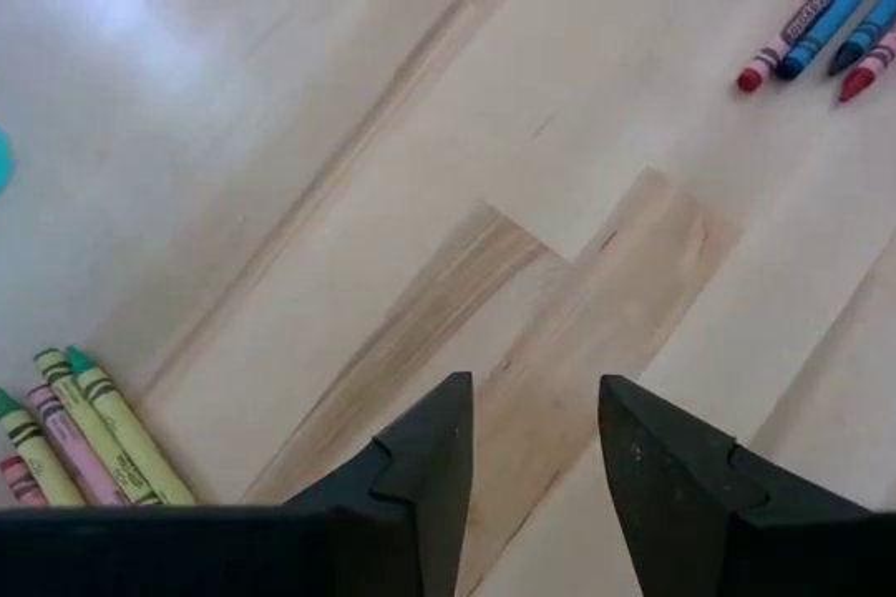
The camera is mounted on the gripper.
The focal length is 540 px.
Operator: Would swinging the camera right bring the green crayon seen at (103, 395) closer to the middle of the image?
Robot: no
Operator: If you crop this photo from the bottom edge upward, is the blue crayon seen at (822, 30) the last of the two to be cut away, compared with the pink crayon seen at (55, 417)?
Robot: yes
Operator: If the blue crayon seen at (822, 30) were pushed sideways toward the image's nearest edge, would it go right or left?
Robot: right
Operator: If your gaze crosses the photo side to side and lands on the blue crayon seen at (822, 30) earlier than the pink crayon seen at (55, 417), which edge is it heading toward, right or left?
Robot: left
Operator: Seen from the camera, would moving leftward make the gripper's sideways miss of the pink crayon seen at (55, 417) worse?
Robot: no
